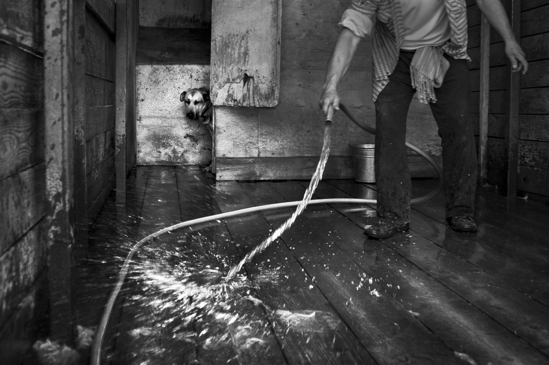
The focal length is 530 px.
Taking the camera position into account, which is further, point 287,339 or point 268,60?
point 268,60

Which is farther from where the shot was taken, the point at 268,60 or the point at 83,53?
the point at 268,60

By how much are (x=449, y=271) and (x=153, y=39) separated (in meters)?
4.12

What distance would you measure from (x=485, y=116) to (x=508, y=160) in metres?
0.50

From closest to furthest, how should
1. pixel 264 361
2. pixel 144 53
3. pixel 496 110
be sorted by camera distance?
pixel 264 361 < pixel 496 110 < pixel 144 53

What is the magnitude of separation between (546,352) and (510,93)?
2625 mm

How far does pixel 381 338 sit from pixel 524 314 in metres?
0.50

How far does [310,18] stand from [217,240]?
2483mm

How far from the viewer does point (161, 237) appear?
250cm

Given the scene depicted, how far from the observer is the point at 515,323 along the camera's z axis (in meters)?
1.57

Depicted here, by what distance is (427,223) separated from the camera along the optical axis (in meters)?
2.86

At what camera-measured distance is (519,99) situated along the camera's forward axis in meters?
3.70

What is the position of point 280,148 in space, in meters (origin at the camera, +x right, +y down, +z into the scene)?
(0.05, -0.29, 4.44)

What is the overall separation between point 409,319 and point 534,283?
0.62 metres

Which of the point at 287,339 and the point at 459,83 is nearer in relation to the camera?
the point at 287,339

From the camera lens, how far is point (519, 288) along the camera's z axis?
1.86 metres

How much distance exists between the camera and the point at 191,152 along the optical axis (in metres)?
5.19

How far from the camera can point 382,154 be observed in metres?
2.57

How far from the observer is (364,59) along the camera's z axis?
4.40m

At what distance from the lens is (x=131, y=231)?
8.48 ft

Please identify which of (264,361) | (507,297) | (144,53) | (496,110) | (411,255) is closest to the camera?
(264,361)

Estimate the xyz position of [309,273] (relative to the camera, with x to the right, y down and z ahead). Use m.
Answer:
(0.14, 0.35, 2.04)

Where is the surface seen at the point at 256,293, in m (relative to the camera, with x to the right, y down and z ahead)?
(-0.06, 0.38, 1.80)
